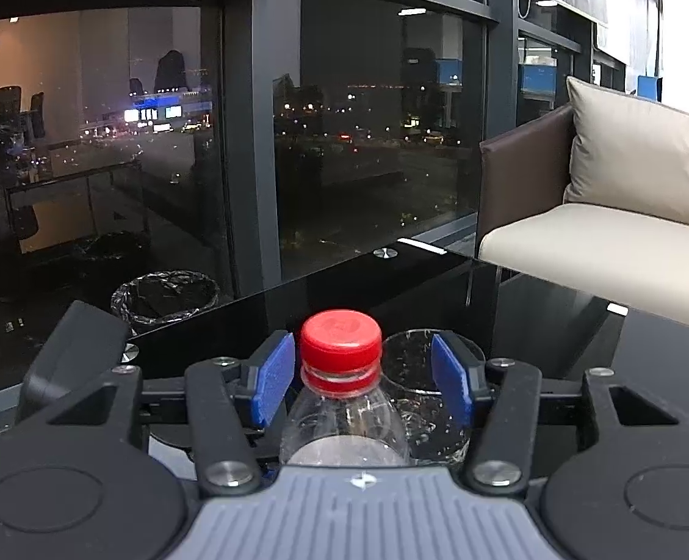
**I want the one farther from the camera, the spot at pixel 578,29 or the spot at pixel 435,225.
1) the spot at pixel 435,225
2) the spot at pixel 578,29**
2

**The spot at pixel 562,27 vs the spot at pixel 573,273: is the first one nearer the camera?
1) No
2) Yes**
1

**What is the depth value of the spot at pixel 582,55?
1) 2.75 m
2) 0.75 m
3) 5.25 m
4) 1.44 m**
1

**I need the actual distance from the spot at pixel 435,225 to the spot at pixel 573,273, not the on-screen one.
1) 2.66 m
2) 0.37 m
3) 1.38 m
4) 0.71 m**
3

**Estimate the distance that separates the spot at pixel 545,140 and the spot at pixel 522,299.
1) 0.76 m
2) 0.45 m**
1

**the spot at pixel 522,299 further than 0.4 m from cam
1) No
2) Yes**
2

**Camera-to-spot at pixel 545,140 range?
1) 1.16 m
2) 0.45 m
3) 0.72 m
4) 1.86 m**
1

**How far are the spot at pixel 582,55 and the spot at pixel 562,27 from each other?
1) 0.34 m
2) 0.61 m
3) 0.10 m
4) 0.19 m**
1

